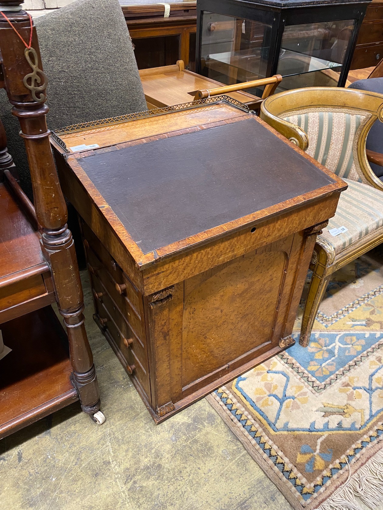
**Okay, the brass treble clef ornament seen at <35, 76> versus the desk plinth base: which one's closer to the camera?**
the brass treble clef ornament

**With point <131, 233> as zero, what's the depth of point <107, 26>?**
about 0.58 m

**Quick one: depth of the wooden dowel rod seen at <238, 86>?**
about 1.97 m

**From where this photo was taken, how far away is the chair back rest seen at <332, 138>?**
about 2.12 m

**Camera-to-point <75, 25> range?**
about 1.84 m

**What's the camera's distance to point <330, 145>?**
about 2.13 m

